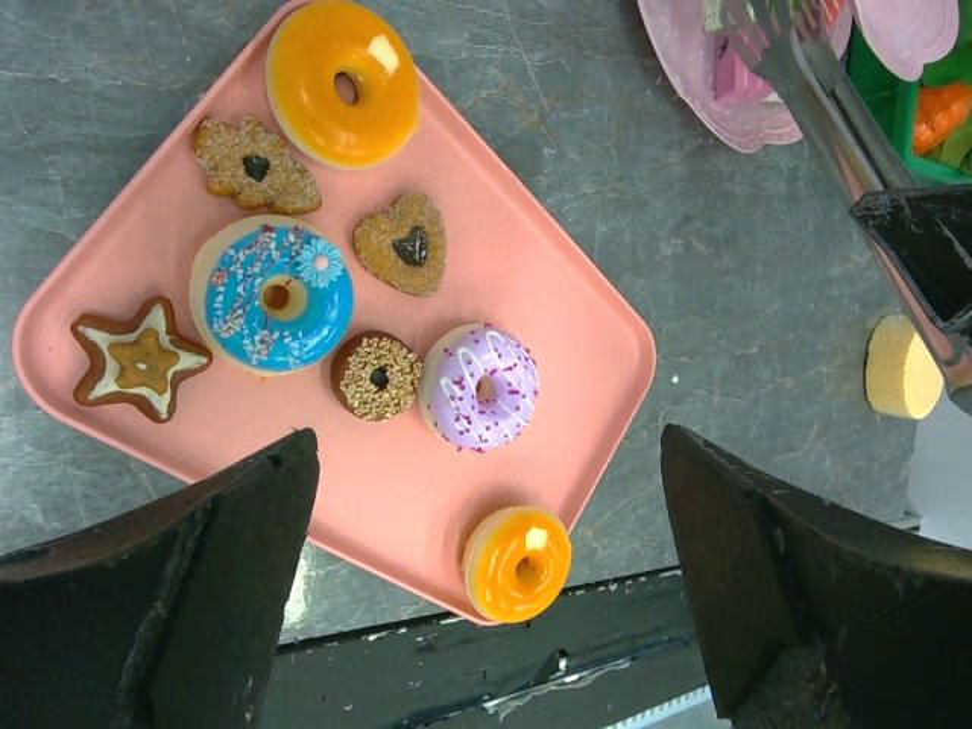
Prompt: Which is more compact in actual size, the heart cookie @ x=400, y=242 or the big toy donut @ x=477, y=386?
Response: The heart cookie

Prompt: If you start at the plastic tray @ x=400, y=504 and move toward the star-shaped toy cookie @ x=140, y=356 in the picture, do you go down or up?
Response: Up

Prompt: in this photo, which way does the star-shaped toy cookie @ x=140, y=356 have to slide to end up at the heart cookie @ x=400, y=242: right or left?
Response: Right

